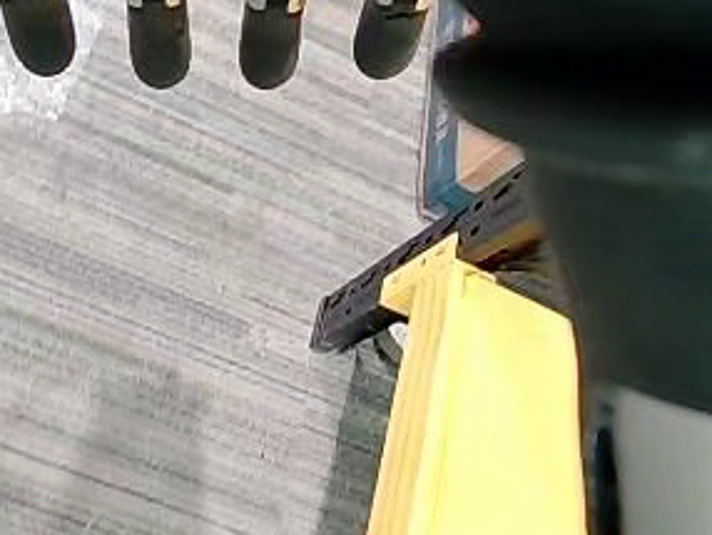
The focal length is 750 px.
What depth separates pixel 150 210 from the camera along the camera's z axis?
0.634m

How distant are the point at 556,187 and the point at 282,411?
582 mm

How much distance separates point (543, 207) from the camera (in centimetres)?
7.0

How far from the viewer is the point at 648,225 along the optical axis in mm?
61

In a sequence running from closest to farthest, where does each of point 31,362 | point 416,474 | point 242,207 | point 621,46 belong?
point 621,46, point 416,474, point 31,362, point 242,207

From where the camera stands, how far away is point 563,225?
69 mm

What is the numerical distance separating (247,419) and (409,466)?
0.201 m

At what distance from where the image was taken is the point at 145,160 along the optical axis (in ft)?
2.127

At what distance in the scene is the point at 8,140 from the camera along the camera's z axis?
0.595 m

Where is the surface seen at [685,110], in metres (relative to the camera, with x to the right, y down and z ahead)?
(0.022, -0.011, 0.055)

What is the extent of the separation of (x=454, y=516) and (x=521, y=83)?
1.305 feet

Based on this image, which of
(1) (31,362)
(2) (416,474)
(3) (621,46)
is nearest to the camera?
(3) (621,46)

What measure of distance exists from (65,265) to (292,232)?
0.210 metres

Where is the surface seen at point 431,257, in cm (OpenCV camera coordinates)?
(5.1, -0.9, 54.4)

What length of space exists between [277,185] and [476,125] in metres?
0.647

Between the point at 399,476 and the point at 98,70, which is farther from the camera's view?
the point at 98,70

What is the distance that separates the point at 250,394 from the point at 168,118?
10.35 inches

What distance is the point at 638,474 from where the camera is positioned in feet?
0.259

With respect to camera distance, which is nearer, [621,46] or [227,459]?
[621,46]

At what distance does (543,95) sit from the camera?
6.2 centimetres

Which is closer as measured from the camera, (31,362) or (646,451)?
(646,451)

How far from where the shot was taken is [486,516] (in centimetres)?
43.9

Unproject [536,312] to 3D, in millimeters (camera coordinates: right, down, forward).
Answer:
(110, 26, 505)
